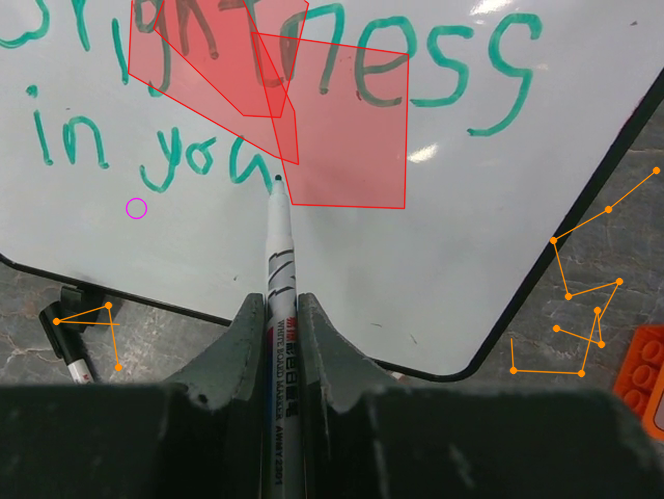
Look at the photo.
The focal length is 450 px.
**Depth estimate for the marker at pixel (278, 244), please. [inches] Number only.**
5.9

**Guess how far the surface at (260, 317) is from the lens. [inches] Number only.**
4.5

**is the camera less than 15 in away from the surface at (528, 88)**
yes

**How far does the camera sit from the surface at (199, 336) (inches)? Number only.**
11.0

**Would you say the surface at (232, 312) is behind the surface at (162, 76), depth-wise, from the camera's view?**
yes

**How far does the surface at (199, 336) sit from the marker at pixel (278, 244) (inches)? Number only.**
6.2

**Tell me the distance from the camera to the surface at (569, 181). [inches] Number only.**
7.4

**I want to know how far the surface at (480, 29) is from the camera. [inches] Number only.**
6.2

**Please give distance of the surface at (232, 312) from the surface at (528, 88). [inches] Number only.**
7.2

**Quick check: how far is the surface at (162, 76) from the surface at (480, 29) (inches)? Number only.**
4.9

